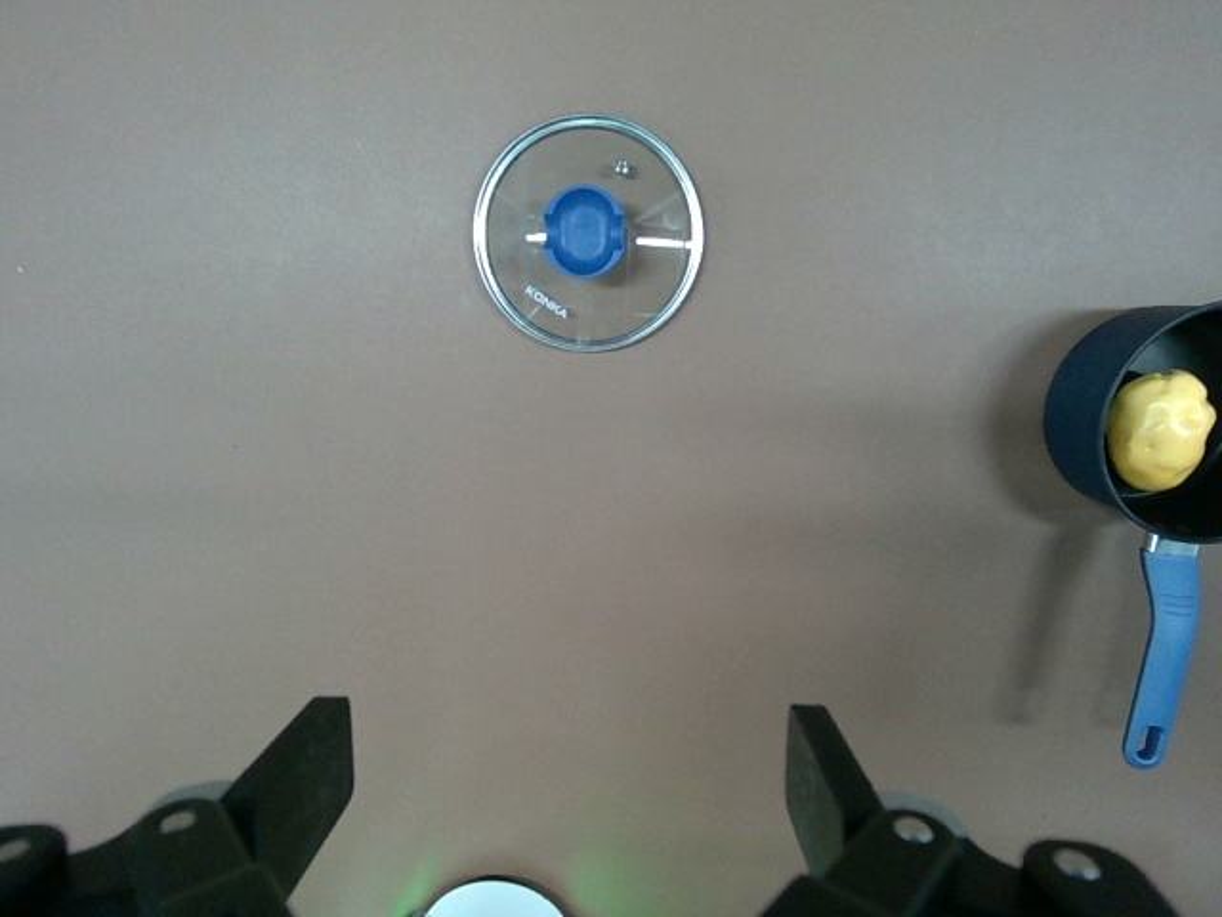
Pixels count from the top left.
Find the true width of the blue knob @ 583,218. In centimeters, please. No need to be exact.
5 cm
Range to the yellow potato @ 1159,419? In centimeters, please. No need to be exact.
52 cm
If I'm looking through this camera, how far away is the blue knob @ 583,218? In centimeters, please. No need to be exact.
51 cm
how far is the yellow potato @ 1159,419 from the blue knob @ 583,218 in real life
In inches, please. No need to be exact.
17 in
